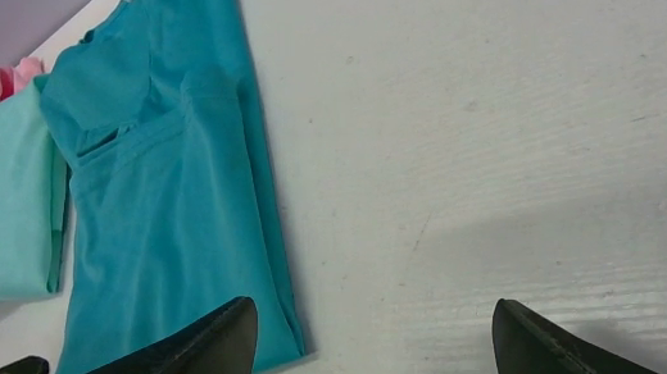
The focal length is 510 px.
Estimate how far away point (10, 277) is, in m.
0.423
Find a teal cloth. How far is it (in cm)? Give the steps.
Position in the image: (16, 169)
Edge pixels: (16, 94), (16, 300)
Size in pixels = 300 - 94 = 206 px
Actual size ≈ 19.3 cm
Distance from the camera = focal length × actual size / size in pixels = 510 × 19.3 / 206 = 47.8 cm
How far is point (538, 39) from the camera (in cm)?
20.4
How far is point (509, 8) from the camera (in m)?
0.215
